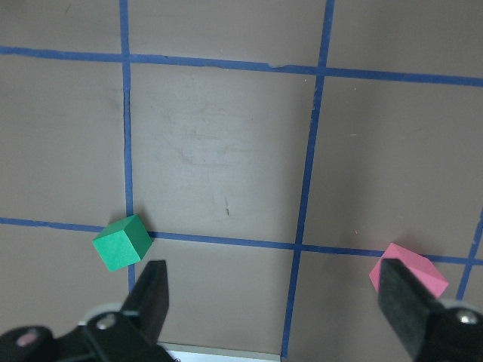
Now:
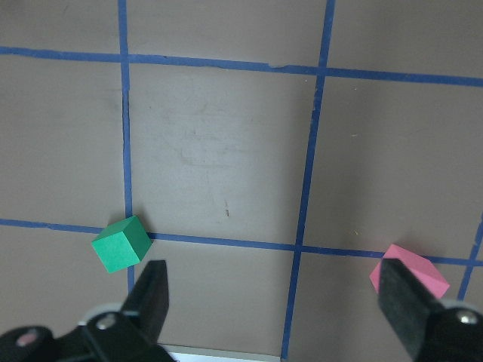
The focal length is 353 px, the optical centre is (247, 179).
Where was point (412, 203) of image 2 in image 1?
[411, 202]
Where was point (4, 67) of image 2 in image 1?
[6, 67]
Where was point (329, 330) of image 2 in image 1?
[329, 329]
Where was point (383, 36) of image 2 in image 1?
[382, 36]
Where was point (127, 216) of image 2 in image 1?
[128, 215]
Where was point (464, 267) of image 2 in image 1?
[463, 266]
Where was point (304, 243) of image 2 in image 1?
[304, 242]
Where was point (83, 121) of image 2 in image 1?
[84, 121]
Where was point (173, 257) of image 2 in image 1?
[174, 256]
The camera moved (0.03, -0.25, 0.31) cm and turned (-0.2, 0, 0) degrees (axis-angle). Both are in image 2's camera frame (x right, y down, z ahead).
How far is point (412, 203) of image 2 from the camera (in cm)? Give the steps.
Same point in image 1: (411, 202)
Lens distortion: small
Without the rotation = (411, 202) rotated by (0.2, 0, 0) degrees = (411, 201)
Disparity in y = 201 - 203 = -2 px, too small to triangulate
Depth: about 46.9 cm
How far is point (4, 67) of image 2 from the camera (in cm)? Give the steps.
Same point in image 1: (6, 67)
Lens distortion: small
Without the rotation = (6, 67) rotated by (0.2, 0, 0) degrees = (6, 66)
Disparity in x = 6 - 4 = 2 px, too small to triangulate
Depth: about 44.6 cm
